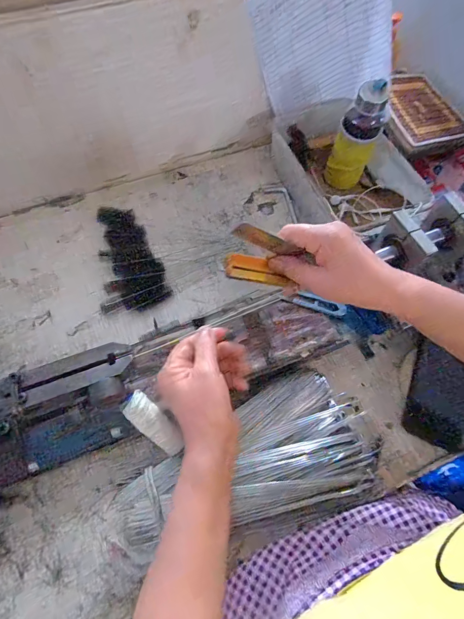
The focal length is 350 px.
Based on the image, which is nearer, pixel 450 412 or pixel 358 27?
pixel 450 412

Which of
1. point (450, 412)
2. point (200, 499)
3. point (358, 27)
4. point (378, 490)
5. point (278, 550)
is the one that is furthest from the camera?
point (358, 27)

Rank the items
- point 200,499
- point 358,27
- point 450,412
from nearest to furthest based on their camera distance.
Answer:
point 200,499, point 450,412, point 358,27

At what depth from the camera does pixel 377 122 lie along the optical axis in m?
0.502

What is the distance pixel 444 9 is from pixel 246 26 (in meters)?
1.009

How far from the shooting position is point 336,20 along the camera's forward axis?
503 millimetres

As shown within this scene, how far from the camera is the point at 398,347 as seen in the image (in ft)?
1.604

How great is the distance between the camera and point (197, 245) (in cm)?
56.5

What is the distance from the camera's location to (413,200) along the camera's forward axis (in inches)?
21.89

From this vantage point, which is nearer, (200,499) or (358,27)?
(200,499)

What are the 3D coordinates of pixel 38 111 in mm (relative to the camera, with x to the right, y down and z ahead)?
(-301, -307, 542)

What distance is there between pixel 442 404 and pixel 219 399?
32.5 cm

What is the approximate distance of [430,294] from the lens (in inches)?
12.79

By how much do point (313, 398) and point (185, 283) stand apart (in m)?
0.249

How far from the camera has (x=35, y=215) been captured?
58.1cm

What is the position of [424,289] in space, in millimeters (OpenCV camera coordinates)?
(178, -19, 323)

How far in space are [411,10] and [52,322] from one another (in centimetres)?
153.5

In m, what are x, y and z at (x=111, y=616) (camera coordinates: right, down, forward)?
(-0.125, 0.320, 0.363)

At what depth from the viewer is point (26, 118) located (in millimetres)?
541

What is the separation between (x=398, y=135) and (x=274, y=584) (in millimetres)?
1195

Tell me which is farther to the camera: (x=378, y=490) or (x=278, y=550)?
(x=378, y=490)

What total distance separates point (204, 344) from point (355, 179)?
1.465 ft

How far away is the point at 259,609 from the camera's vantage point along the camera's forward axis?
0.345 metres
